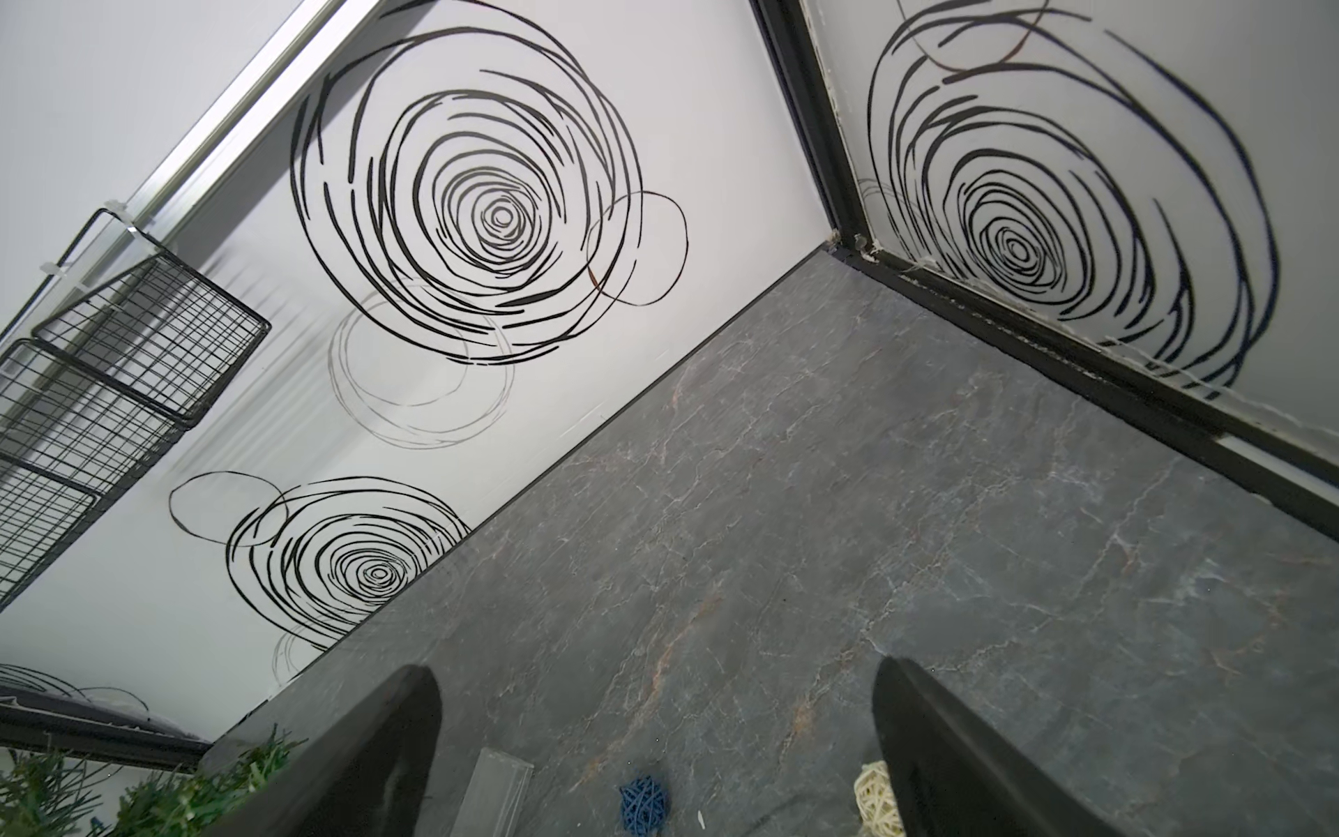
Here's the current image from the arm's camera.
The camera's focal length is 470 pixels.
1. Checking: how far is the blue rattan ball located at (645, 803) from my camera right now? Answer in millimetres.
288 millimeters.
